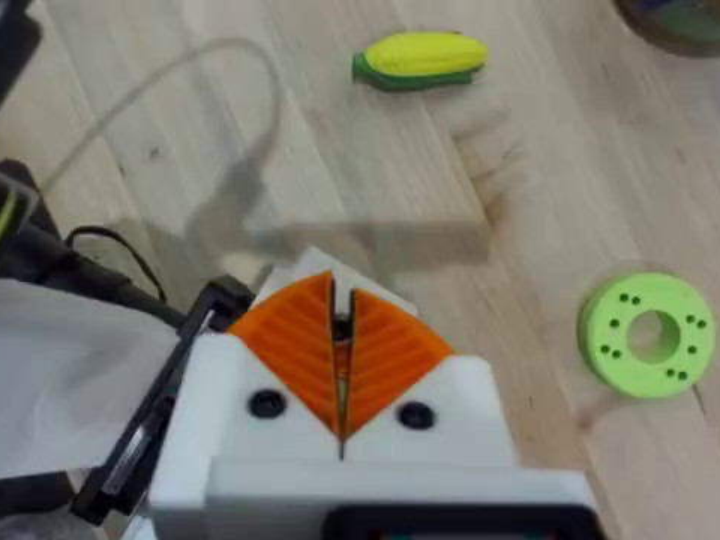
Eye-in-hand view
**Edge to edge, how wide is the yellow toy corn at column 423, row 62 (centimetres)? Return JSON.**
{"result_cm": 3.7}

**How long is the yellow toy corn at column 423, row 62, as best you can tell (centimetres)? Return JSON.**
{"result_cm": 9.0}

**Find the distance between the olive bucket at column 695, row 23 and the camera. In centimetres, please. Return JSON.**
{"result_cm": 34.7}

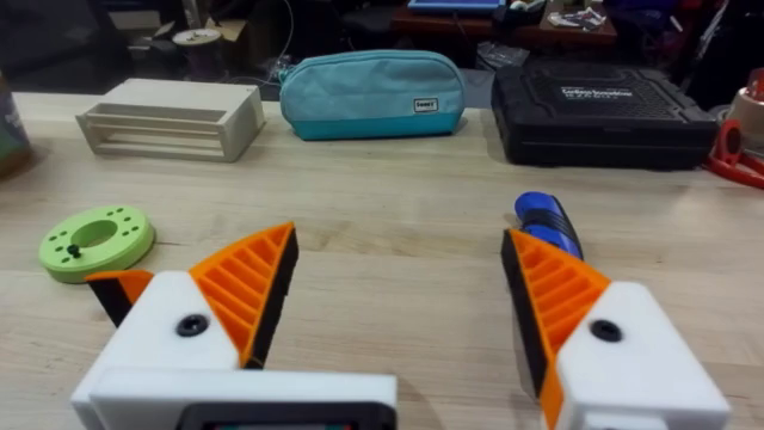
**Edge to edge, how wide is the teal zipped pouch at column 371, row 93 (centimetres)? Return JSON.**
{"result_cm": 10.8}

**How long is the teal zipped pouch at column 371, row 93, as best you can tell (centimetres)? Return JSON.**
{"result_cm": 23.9}

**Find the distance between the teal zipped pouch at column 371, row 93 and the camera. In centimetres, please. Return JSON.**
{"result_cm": 55.1}

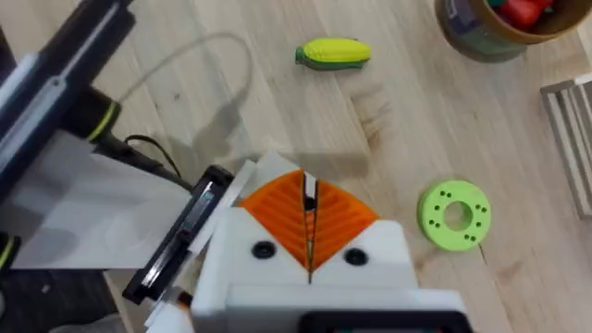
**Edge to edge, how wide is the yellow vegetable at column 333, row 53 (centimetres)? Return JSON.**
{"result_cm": 3.7}

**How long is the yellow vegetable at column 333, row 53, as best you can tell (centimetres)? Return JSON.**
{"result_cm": 9.2}

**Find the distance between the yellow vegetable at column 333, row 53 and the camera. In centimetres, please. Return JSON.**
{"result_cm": 39.2}

